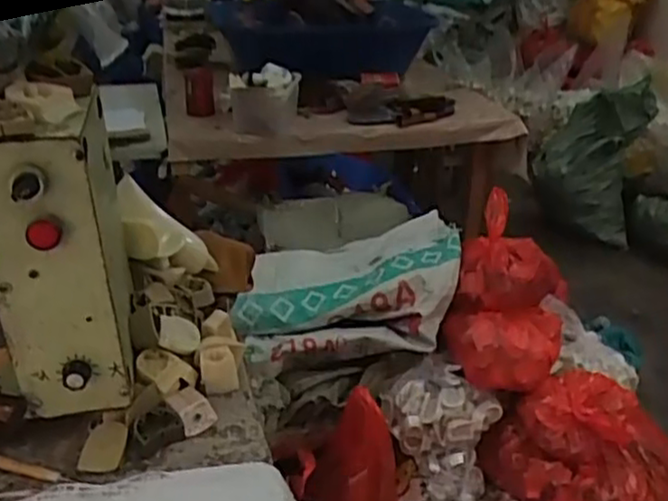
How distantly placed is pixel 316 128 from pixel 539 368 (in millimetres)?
735

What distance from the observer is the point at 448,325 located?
4.394 feet

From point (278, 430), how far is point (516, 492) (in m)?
0.450

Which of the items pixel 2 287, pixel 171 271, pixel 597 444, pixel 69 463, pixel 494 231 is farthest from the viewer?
pixel 494 231

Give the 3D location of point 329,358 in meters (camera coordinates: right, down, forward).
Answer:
(-0.008, 0.199, 1.310)

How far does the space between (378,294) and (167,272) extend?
19.98 inches

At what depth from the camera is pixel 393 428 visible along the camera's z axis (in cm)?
134.2

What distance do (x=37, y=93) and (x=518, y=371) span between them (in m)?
0.967

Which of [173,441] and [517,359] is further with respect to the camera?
[517,359]

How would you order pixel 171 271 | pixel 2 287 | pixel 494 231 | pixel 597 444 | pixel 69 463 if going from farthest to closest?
pixel 494 231, pixel 597 444, pixel 171 271, pixel 69 463, pixel 2 287

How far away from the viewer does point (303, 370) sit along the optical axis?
4.254 feet

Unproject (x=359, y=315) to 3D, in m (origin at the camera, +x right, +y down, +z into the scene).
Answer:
(0.046, 0.118, 1.301)

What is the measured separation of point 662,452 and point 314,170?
57.09 inches

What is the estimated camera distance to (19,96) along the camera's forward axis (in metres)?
0.618

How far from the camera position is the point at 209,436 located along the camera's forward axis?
0.725 metres

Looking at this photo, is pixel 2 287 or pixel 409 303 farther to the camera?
pixel 409 303

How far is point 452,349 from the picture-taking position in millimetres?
1335

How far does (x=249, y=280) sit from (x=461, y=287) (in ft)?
1.660

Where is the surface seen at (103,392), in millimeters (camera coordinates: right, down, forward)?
(-224, 138, 688)

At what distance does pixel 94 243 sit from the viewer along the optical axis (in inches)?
24.44

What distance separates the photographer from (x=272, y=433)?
1244 millimetres

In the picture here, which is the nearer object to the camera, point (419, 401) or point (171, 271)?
point (171, 271)

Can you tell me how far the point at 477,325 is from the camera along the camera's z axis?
1298 millimetres
